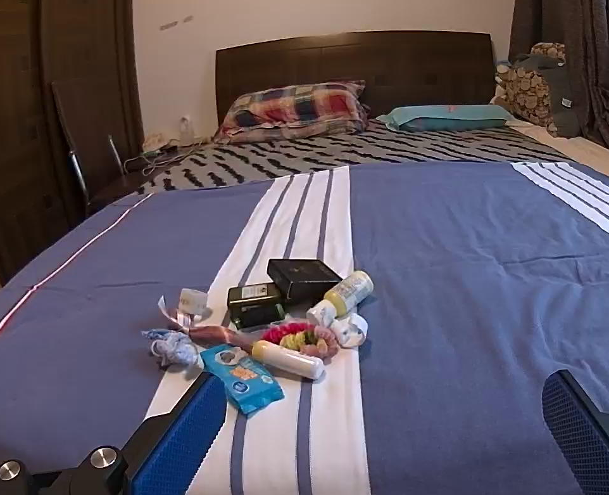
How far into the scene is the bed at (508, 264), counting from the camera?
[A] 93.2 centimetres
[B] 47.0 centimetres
B
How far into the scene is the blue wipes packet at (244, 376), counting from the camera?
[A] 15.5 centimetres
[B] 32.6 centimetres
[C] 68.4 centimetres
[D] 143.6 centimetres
B
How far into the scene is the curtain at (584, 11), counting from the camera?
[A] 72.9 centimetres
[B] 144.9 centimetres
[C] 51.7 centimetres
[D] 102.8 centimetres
D
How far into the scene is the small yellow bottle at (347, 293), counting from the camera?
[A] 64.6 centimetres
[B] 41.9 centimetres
B
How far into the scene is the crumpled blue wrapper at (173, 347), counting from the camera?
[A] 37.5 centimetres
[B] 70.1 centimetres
A
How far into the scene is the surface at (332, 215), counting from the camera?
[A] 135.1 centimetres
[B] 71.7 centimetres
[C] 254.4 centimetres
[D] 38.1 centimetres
B
